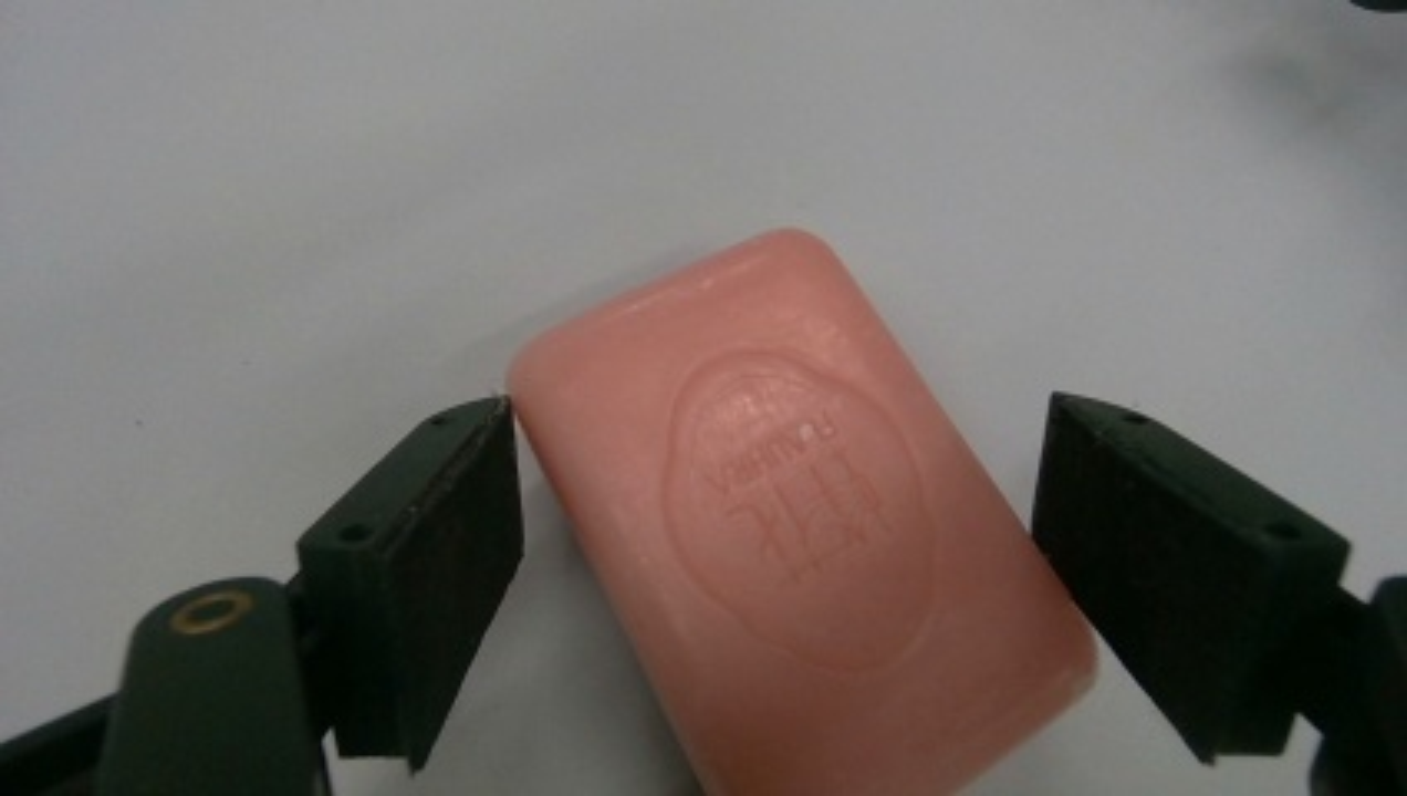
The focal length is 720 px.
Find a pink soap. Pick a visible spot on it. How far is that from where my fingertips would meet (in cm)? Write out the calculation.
Where the fingertips would meet: pixel (765, 446), depth ≈ 11.4 cm
Pink soap: pixel (857, 628), depth ≈ 9.3 cm
Forward = object depth - fingertip depth = 9.3 - 11.4 = -2.1 cm
Right of the fingertips ≈ 1.0 cm
Down from the fingertips ≈ 2.2 cm
Total distance = √(forward² + right² + down²) = √((-2.1)² + 1.0² + 2.2²) = 3.2 cm
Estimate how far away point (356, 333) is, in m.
0.13
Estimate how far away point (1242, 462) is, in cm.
13.2
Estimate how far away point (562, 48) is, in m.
0.15
